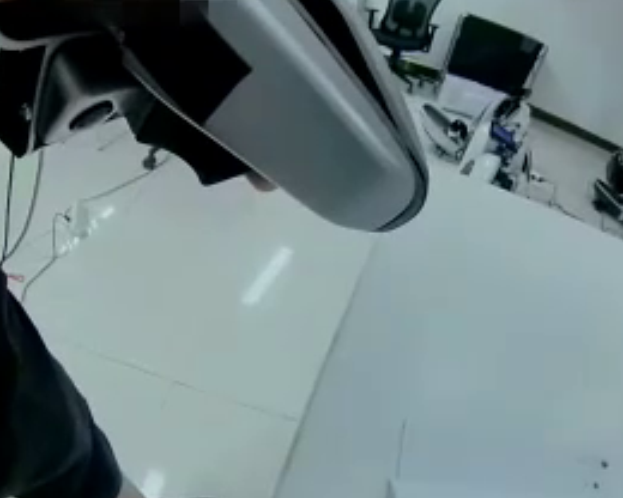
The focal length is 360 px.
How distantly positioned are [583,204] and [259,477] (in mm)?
2627

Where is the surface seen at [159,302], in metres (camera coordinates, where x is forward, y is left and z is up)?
(1.169, 0.486, -0.154)

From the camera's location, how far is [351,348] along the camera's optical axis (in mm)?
159

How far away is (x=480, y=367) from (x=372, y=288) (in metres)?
0.070

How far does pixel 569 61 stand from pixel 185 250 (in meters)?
4.006

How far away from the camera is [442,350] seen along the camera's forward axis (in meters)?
0.157

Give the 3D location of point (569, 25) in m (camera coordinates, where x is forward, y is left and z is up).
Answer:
(2.912, -2.340, 2.461)

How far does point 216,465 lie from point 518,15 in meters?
4.341

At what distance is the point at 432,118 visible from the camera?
2234 mm

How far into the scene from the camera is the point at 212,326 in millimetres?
1088

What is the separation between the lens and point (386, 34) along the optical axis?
3250 millimetres

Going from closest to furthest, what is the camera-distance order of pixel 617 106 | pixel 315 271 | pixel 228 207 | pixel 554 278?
pixel 554 278, pixel 315 271, pixel 228 207, pixel 617 106

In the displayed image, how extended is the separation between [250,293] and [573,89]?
4009mm

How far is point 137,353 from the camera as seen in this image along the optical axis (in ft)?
3.349

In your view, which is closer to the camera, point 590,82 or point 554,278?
point 554,278

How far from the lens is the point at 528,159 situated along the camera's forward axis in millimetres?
1600

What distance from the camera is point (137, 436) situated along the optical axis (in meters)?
0.822

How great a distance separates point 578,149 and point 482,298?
399.4 centimetres

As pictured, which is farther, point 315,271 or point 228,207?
point 228,207

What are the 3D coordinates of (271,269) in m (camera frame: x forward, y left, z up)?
(1.291, 0.137, -0.068)

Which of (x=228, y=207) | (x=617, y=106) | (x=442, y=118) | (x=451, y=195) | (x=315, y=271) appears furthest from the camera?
(x=617, y=106)

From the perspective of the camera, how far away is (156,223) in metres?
1.491

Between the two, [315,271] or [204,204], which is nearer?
[315,271]
